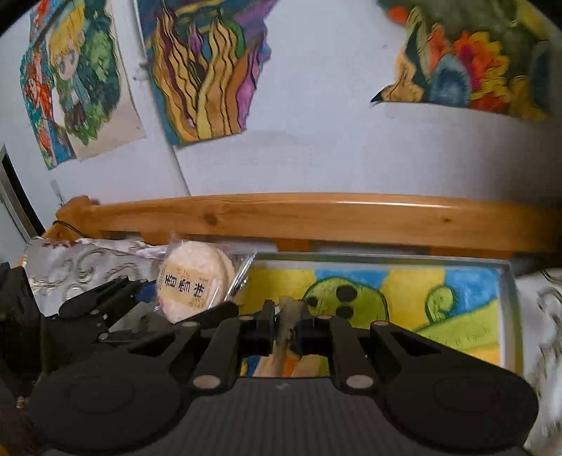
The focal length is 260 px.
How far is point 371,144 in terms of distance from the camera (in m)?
0.275

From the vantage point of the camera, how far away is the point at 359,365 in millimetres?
62

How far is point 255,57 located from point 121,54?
0.230 metres

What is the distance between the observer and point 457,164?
0.248m

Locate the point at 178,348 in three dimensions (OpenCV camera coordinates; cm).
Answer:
(-3.2, 3.1, 6.9)

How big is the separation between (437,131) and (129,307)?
360mm

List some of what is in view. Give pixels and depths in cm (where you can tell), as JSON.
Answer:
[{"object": "thin snack wrapper", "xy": [286, 329]}, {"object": "painted tray", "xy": [456, 290], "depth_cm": 23.1}]

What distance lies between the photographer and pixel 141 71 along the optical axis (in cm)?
27.6

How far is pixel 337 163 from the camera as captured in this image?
30.4 cm

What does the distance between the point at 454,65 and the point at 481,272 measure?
225mm

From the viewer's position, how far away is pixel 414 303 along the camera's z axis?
0.247m

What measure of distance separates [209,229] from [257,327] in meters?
0.268

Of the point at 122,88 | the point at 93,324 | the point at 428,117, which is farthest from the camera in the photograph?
the point at 122,88

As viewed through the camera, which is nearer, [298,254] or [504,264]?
[504,264]

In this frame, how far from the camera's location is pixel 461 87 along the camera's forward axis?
0.634 feet

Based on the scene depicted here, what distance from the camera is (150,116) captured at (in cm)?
32.5

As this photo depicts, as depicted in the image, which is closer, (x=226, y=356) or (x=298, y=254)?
(x=226, y=356)

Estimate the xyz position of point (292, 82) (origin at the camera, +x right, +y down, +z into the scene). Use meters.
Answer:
(0.010, -0.181, 0.254)
